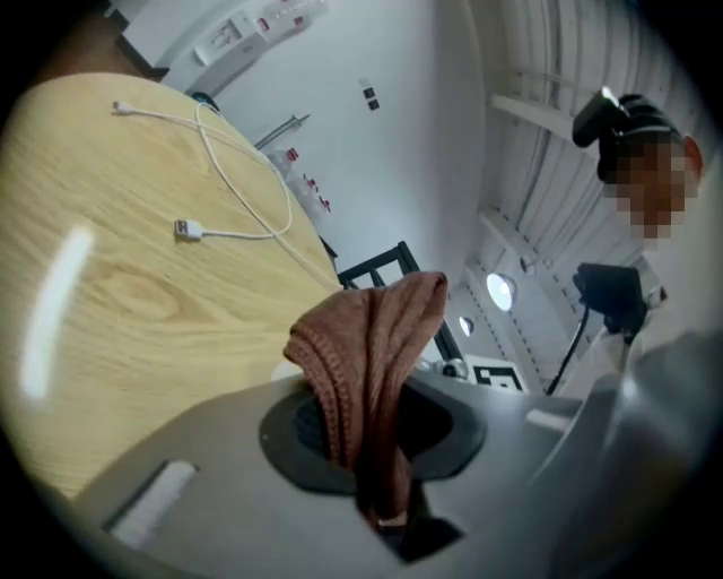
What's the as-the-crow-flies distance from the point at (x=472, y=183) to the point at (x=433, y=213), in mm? Approximately 755 millimeters.
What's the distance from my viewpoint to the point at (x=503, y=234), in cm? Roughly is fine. Approximately 215 centimeters.
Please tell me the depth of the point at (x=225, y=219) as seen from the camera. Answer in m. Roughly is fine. Approximately 0.15 meters.
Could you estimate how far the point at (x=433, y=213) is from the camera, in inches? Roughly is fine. Approximately 94 inches.
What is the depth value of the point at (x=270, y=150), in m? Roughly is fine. Approximately 1.21 meters.
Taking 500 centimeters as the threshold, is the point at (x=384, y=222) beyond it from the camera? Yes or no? No.
